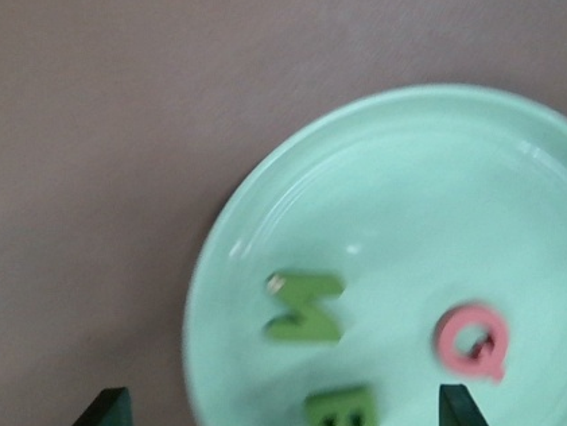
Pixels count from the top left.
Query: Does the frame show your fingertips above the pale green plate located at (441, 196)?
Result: Nope
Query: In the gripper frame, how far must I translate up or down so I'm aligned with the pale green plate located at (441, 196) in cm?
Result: up 5.6
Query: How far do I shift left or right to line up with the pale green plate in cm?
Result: right 6.4
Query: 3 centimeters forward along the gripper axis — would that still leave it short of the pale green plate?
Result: Yep
